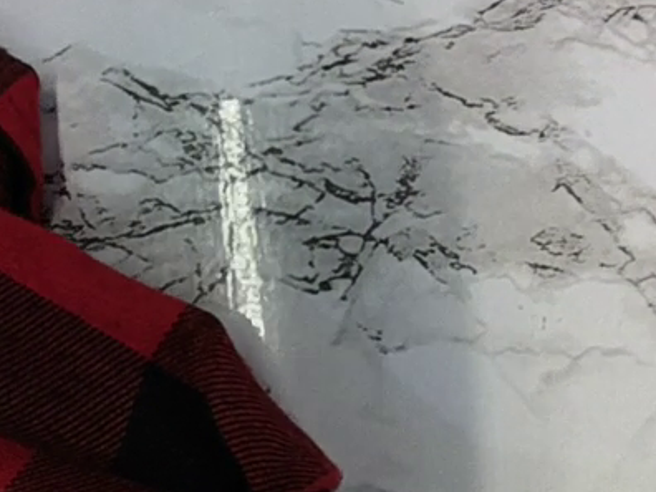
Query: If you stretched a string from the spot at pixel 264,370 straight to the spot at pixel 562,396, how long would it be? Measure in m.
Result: 0.070 m
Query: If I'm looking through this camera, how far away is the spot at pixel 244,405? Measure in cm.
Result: 9.1 cm
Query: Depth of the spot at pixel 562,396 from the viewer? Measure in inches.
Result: 4.9 in
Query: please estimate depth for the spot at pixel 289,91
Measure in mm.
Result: 129 mm
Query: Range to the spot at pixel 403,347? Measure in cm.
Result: 12.4 cm
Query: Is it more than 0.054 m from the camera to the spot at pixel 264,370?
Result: yes
